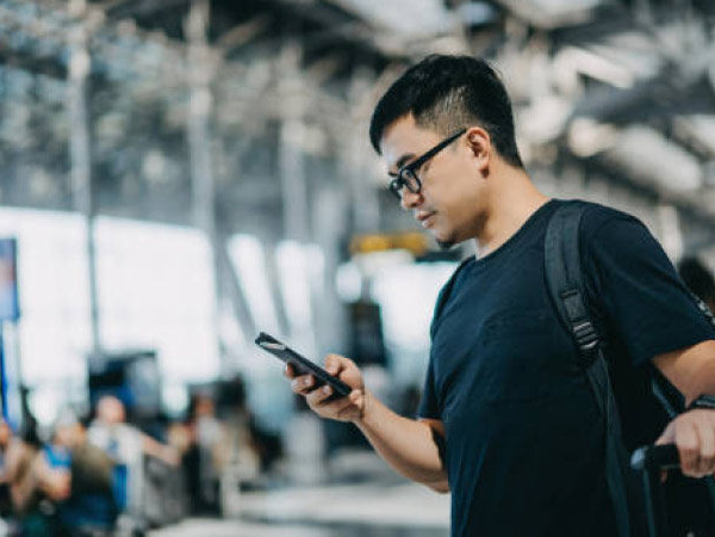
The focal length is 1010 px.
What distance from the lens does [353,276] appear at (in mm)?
17685

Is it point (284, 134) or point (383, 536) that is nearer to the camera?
point (383, 536)

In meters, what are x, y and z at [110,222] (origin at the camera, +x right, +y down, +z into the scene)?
(-3.08, -0.57, 12.74)

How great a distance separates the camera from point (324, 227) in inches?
683

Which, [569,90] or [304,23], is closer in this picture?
[304,23]

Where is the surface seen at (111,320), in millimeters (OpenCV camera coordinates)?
(-2958, 624, 12303)

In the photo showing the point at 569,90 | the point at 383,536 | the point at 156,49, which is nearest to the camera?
the point at 383,536

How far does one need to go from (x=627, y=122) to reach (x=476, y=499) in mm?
18104

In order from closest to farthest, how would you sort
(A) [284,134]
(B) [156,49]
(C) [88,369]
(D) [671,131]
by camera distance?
(C) [88,369]
(B) [156,49]
(A) [284,134]
(D) [671,131]

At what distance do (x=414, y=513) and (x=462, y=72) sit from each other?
843cm

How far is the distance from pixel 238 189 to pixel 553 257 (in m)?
14.2

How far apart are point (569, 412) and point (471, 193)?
0.43 metres

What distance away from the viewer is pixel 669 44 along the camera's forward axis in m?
16.4

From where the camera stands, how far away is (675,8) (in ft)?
53.2

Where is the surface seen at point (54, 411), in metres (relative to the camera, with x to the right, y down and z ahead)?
(-3.26, 1.53, 11.02)

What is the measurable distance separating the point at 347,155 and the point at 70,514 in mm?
10739

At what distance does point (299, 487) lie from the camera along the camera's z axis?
13456 millimetres

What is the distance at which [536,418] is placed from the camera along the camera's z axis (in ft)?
5.23

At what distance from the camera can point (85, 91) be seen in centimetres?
1208

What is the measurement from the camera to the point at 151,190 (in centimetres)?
1397

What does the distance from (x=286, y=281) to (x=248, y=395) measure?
356cm

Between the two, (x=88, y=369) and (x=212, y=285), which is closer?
(x=88, y=369)

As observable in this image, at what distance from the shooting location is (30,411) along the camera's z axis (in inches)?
338
